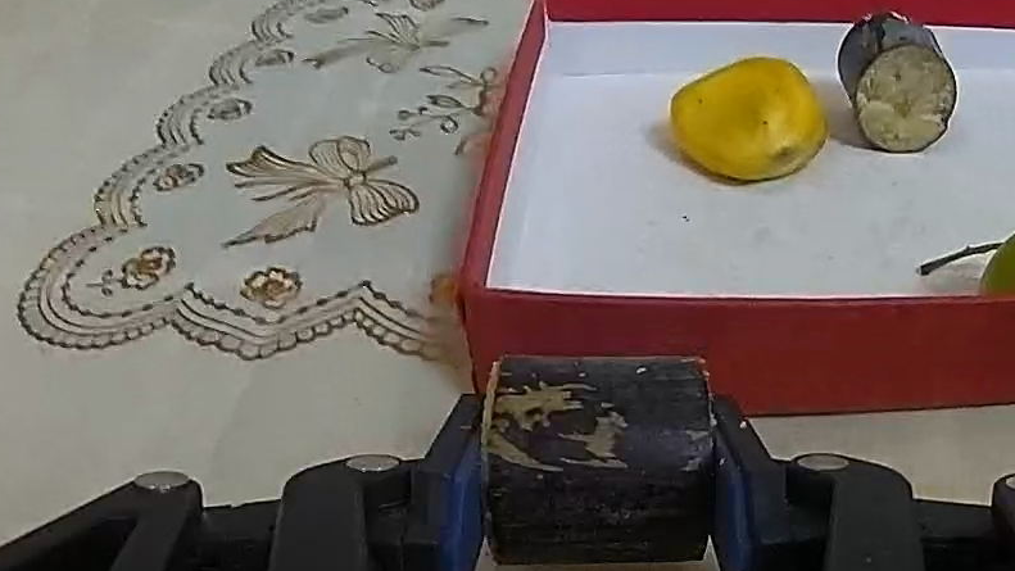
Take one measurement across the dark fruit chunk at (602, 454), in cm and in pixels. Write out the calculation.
Physical span: about 3.1 cm
Edge pixels: (601, 563), (603, 358)
Apparent span = sqrt((603 - 601)^2 + (563 - 358)^2) = 205 px
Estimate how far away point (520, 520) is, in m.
0.131
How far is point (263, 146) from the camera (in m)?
0.320
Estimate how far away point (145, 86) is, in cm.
37.3
